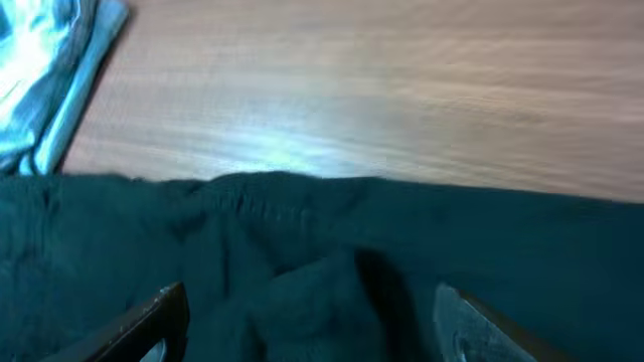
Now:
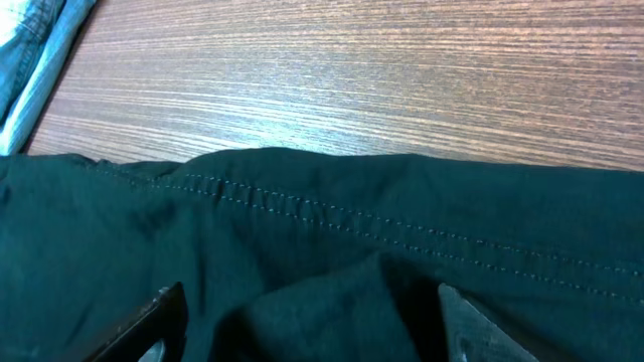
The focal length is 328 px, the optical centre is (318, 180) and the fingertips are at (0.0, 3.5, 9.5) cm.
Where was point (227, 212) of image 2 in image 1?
[246, 219]
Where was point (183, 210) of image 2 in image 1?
[212, 218]
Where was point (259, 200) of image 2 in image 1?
[269, 211]
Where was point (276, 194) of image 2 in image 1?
[281, 207]
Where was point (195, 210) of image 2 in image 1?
[221, 218]
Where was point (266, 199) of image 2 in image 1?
[274, 211]
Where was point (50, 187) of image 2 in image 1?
[96, 200]
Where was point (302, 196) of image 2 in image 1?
[300, 206]
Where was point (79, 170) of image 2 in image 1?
[121, 187]
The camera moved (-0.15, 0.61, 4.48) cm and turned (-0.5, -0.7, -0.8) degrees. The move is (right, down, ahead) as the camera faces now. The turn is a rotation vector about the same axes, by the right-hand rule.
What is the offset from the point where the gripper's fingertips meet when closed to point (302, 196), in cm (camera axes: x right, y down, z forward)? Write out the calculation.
In image 1: (300, 206)
Lens distortion: small
Without the rotation = (300, 206) rotated by (0.5, 0.7, 0.8) degrees = (304, 203)
Disparity in y = 203 - 196 = 7 px, too small to triangulate
Depth by eye ≈ 13.1 cm
Right of the camera = (x - centre x) × depth / focal length = (302 - 318) × 13.1 / 328 = -0.6 cm
Down from the camera = (y - centre y) × depth / focal length = (196 - 180) × 13.1 / 328 = 0.6 cm
From the fingertips = (right, down, depth) - fingertips = (-0.6, 0.6, 13.1) - (0.0, 3.5, 9.5) = (-0.6, -2.9, 3.6) cm
Between the fingers? no
